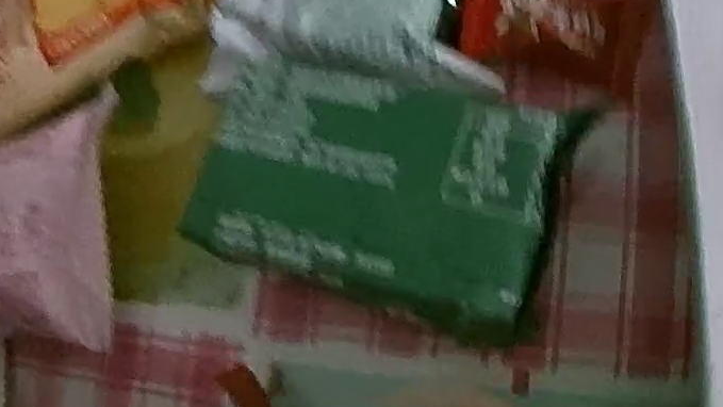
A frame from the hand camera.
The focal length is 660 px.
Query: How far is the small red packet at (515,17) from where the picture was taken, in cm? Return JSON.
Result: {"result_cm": 13}
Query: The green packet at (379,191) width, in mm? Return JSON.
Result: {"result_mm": 41}
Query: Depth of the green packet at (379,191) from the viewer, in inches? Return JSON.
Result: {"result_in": 5}
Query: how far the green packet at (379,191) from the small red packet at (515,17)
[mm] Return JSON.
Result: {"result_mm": 49}
